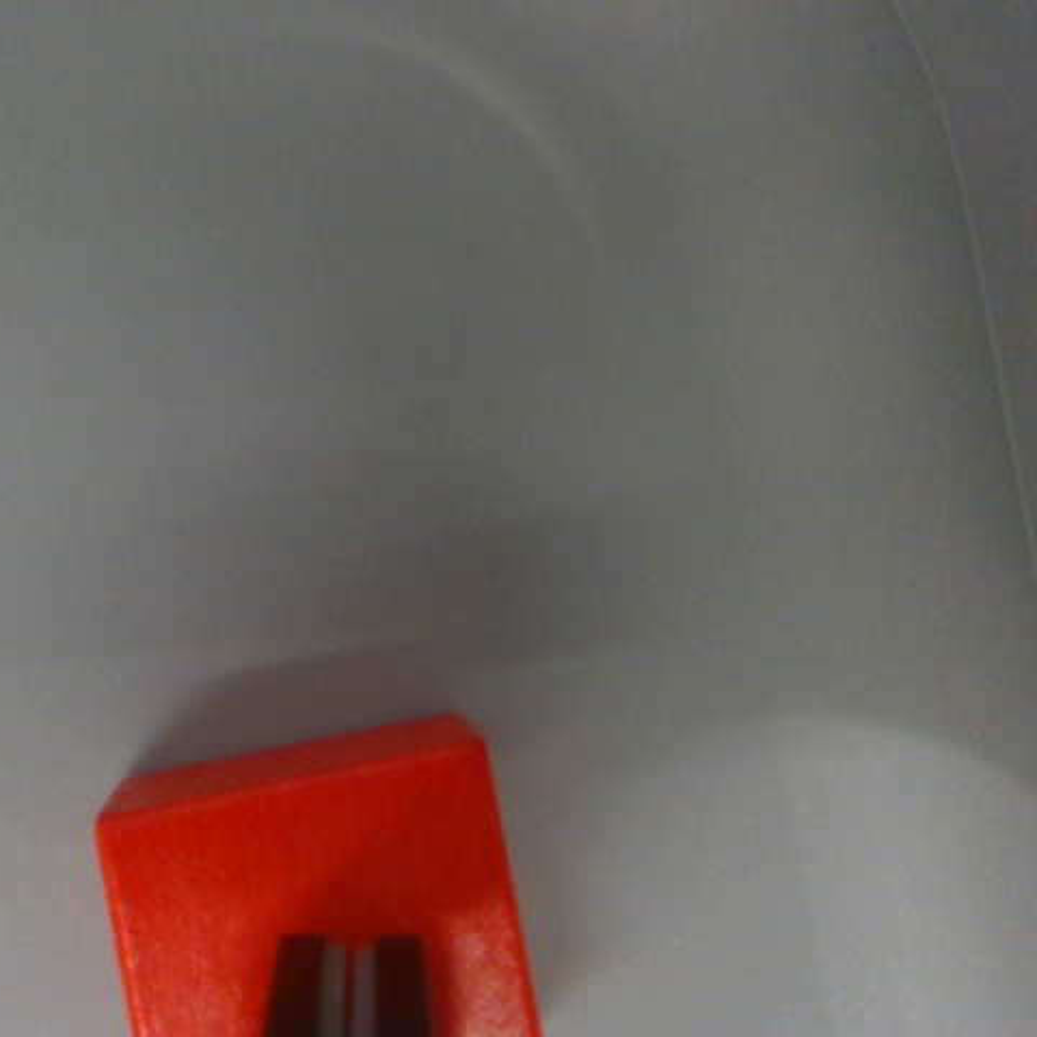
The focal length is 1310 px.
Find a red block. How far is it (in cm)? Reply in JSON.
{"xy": [361, 837], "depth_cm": 14.5}
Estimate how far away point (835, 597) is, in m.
0.167
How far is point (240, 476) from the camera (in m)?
0.163
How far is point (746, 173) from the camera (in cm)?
16.5
